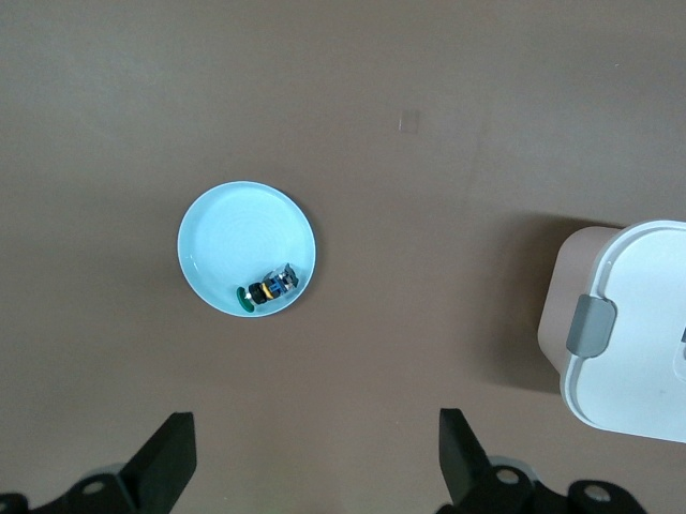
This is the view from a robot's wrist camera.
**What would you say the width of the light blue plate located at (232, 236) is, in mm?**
Looks like 187mm.

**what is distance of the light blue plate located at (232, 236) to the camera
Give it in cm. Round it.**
It's roughly 57cm from the lens.

